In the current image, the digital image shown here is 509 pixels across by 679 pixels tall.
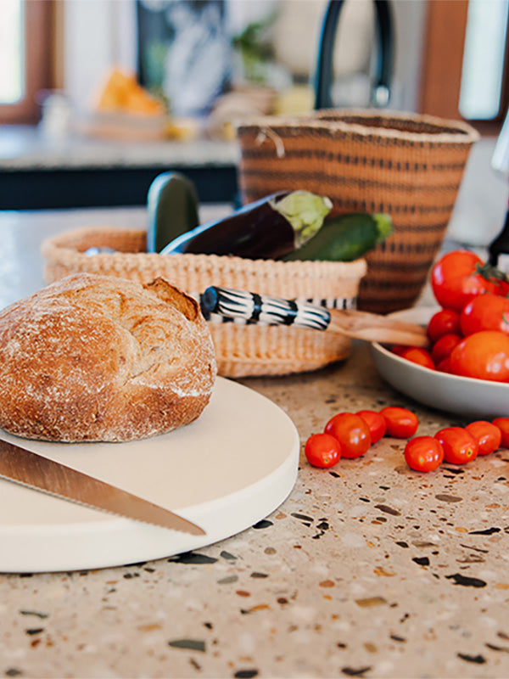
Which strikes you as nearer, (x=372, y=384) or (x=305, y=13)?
(x=372, y=384)

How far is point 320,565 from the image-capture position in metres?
0.52

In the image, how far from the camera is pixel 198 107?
3916 millimetres

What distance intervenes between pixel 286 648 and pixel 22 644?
0.49ft

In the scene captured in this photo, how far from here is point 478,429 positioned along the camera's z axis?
2.35ft

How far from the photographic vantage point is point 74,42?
12.3 ft

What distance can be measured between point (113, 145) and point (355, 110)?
185 cm

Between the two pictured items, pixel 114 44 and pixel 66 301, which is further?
pixel 114 44

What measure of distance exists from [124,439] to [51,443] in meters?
0.06

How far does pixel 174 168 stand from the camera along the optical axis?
113 inches

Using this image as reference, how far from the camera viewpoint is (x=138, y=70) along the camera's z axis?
3.81 m

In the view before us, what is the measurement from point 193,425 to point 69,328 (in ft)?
0.46

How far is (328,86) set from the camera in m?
1.31

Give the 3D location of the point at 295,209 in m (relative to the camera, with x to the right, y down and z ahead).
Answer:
(0.05, -0.15, 0.89)

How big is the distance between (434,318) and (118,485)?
0.48 m

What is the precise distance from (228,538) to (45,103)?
355 cm

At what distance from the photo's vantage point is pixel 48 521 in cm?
49

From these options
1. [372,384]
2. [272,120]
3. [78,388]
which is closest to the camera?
[78,388]

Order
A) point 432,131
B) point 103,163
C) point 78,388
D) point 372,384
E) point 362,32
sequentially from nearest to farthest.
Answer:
point 78,388, point 372,384, point 432,131, point 103,163, point 362,32

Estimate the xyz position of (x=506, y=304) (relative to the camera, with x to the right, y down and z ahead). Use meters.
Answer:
(0.27, -0.04, 0.80)

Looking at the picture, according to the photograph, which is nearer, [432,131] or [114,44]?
[432,131]

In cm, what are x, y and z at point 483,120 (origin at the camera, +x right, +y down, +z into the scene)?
(120, -114, 394)

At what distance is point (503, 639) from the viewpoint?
1.46 ft
